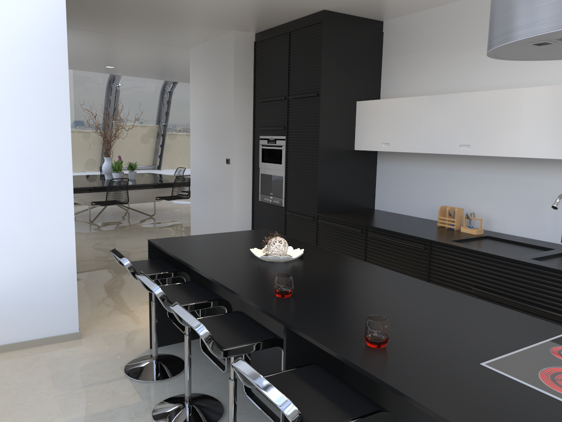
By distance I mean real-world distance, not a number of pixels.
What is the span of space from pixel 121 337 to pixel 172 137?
32.7 ft

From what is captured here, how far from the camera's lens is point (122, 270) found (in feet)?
19.5

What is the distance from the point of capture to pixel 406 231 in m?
4.21

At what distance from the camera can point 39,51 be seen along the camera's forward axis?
349cm

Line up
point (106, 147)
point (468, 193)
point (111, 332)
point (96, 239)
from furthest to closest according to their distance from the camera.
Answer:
point (106, 147), point (96, 239), point (468, 193), point (111, 332)

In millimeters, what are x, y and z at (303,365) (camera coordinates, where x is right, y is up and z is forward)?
(89, -604, 1909)

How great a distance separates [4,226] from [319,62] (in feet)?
10.5

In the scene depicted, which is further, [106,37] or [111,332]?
[106,37]

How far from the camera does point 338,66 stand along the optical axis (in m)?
5.01

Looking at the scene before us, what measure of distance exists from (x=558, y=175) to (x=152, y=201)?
7.62 metres

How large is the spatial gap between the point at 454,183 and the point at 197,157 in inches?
151

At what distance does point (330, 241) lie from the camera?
4957mm

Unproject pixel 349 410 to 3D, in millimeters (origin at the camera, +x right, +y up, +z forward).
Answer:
(224, -652, 1595)

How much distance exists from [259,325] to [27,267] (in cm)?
224

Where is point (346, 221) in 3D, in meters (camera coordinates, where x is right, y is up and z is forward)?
(0.64, -0.10, 4.71)

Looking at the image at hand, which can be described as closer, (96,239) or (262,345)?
(262,345)

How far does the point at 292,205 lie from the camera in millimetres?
5510

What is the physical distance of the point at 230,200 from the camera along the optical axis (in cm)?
623

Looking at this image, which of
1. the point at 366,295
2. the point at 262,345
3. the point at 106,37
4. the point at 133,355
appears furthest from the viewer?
the point at 106,37

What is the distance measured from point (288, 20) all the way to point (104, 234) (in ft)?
15.5

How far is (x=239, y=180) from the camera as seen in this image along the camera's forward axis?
617 centimetres

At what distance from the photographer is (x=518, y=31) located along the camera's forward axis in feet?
5.04

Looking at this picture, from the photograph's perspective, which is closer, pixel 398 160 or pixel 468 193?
pixel 468 193
